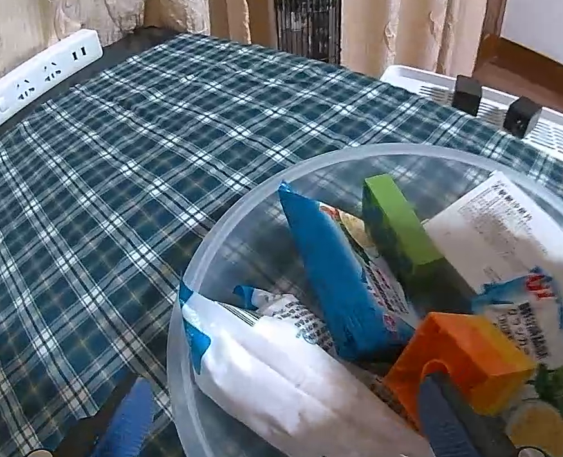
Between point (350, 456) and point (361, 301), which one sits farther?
point (361, 301)

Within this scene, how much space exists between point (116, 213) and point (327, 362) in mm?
179

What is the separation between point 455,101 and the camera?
530 millimetres

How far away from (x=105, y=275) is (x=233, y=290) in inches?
3.44

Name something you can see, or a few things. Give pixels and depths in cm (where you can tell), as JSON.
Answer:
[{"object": "clear plastic bowl", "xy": [183, 331]}, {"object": "green block", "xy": [396, 222], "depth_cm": 18.6}, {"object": "orange-and-yellow brick", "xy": [472, 350], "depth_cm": 10.8}, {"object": "white power strip", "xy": [37, 77], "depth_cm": 39.8}, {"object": "lemon-print packet", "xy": [549, 331], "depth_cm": 12.4}, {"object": "cloth", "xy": [80, 215], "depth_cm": 25.1}]

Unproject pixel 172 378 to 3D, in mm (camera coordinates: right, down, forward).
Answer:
(-42, 56, 139)

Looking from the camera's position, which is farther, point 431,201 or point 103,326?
point 431,201

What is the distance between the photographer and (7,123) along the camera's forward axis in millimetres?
380

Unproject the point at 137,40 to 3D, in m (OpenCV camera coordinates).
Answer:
(-0.198, -0.265, 0.483)

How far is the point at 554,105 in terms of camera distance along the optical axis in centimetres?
182.6

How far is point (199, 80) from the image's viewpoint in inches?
14.39

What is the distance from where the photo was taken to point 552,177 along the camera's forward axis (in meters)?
0.245

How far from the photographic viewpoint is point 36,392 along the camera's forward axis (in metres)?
0.166

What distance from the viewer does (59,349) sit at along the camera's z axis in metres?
0.183

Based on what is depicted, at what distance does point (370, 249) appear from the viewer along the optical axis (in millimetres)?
174

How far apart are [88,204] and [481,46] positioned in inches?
95.26

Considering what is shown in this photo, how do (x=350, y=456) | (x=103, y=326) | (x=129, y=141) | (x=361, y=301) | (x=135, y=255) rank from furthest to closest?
(x=129, y=141), (x=135, y=255), (x=103, y=326), (x=361, y=301), (x=350, y=456)

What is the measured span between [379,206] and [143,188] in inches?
6.18
